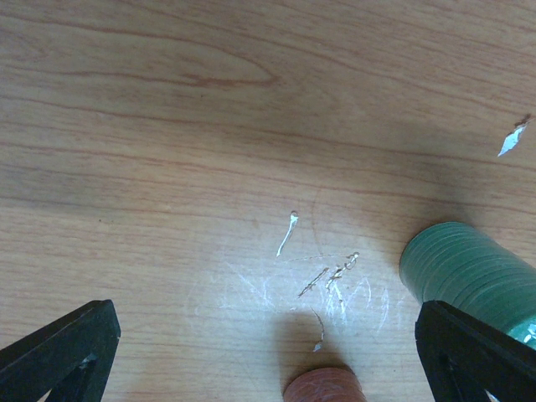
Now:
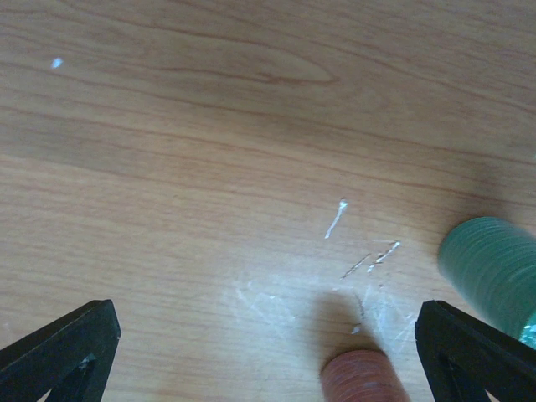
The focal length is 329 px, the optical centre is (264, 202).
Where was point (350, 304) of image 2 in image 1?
[310, 322]
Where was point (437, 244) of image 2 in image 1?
[399, 253]
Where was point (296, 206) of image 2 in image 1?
[240, 223]
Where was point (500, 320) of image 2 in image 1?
hidden
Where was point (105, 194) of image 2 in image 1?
[15, 224]
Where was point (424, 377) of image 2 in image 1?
[391, 387]
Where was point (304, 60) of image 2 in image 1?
[236, 58]
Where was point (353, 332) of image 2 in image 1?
[314, 349]
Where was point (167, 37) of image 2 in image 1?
[67, 34]
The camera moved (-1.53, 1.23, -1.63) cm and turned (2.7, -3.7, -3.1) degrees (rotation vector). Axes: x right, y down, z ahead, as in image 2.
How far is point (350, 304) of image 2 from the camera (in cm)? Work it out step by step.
Match in image 1: (310, 322)
Lens distortion: small
Corrected for the turn = (310, 322) rotated by (-2.7, 3.7, 3.1) degrees = (326, 344)
Shift in y = 344 − 304 = 40 px
Pixels from centre = 344 − 202 = 142 px
Depth = (focal length × move down − pixels from centre × move ahead) / shift = (329 × 1.23 − 142 × (-1.63)) / 40 = (404.67 − (-231.46)) / 40 = 636.13 / 40 = 15.9 cm
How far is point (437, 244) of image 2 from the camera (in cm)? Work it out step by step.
Match in image 1: (399, 253)
Lens distortion: small
Corrected for the turn = (399, 253) rotated by (-2.7, 3.7, 3.1) degrees = (422, 279)
Shift in y = 279 − 244 = 35 px
Pixels from centre = 279 − 202 = 77 px
Depth = (focal length × move down − pixels from centre × move ahead) / shift = (329 × 1.23 − 77 × (-1.63)) / 35 = (404.67 − (-125.51)) / 35 = 530.18 / 35 = 15.1 cm
